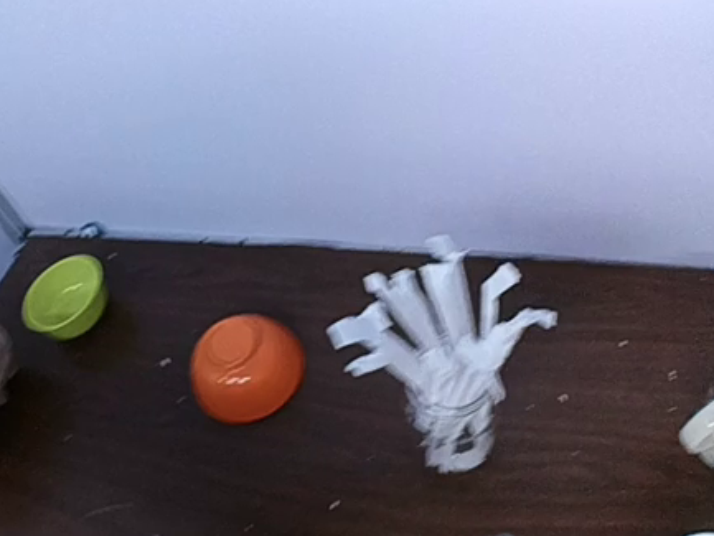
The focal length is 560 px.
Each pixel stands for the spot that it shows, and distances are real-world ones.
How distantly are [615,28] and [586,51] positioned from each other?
0.03 m

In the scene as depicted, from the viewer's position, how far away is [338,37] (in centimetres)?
45.5

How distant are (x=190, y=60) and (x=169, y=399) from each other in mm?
349

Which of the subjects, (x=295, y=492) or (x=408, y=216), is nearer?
(x=295, y=492)

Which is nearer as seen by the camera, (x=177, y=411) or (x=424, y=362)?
(x=424, y=362)

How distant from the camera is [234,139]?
0.58 meters

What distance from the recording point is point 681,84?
1.318 ft

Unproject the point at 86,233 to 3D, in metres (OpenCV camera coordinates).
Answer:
(-0.399, -0.052, 0.761)

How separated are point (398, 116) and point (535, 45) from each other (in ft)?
0.48

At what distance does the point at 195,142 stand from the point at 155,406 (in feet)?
0.95

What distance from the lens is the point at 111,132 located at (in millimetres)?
607

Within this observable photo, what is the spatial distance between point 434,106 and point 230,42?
7.77 inches

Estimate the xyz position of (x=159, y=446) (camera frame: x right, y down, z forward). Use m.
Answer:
(-0.198, 0.180, 0.520)

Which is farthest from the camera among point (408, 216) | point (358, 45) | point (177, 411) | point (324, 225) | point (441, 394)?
point (324, 225)

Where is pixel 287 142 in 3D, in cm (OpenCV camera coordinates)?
(-7.0, -12.9, 56.3)

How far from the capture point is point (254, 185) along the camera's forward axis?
625 mm

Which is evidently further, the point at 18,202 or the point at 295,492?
the point at 18,202

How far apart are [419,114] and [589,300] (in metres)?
0.25

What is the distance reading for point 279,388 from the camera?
521 mm

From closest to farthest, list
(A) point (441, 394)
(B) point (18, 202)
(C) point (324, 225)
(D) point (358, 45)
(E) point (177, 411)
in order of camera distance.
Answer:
(A) point (441, 394), (D) point (358, 45), (E) point (177, 411), (C) point (324, 225), (B) point (18, 202)

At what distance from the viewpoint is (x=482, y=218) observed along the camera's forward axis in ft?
1.90

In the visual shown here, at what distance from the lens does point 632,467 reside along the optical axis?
0.43 metres

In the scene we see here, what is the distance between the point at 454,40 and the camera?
17.07 inches
